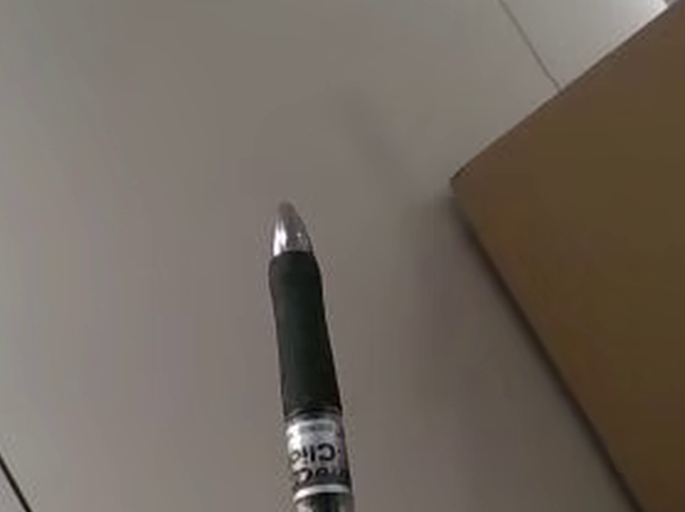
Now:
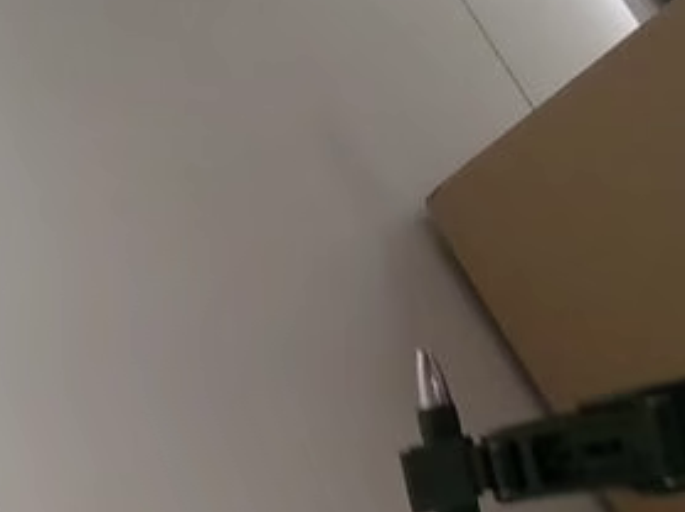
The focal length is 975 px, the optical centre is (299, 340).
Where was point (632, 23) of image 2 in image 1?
[658, 3]
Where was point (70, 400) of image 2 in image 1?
[96, 383]
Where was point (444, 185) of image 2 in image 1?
[470, 169]
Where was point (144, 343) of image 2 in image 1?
[169, 327]
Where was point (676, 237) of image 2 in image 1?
out of view
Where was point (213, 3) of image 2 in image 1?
out of view
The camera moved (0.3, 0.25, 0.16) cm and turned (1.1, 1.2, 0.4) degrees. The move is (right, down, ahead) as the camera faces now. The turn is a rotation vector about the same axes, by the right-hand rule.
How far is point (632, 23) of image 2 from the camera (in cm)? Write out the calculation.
In image 1: (658, 3)
Lens distortion: small
With the camera's turn undone = (658, 3) rotated by (-1.1, -1.2, -0.4) degrees = (631, 24)
Disparity in x = 631 - 632 = -1 px, too small to triangulate
Estimated depth ≈ 152.1 cm
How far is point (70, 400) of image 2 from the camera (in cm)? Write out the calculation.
In image 1: (96, 383)
Lens distortion: small
With the camera's turn undone = (96, 383) rotated by (-1.1, -1.2, -0.4) degrees = (75, 404)
Disparity in x = 75 - 70 = 5 px, too small to triangulate
Estimated depth ≈ 62.2 cm
